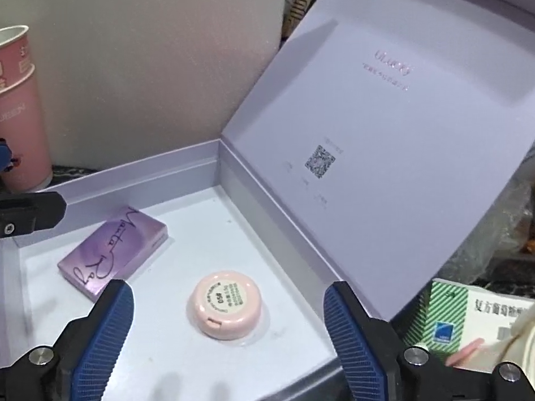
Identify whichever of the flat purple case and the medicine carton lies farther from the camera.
the flat purple case
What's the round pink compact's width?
~5.1 cm
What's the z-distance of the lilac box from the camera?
~29.3 cm
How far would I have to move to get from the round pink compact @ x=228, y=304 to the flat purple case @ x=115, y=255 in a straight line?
~10.3 cm
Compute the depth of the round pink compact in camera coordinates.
~23.3 cm
